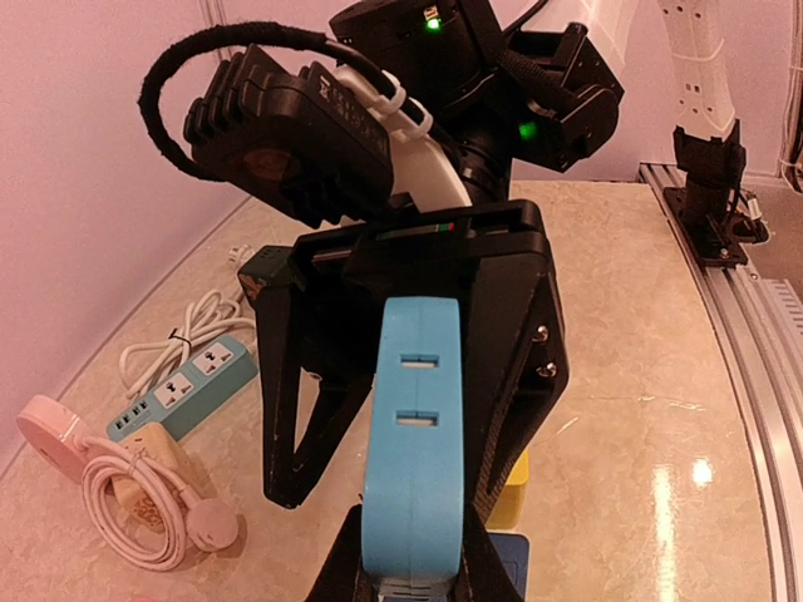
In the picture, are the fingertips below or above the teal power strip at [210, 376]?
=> Below.
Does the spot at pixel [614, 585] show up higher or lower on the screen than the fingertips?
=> Lower.
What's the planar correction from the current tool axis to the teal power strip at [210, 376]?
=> Left 18 centimeters, down 14 centimeters.
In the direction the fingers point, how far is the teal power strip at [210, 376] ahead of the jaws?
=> 25 centimeters.
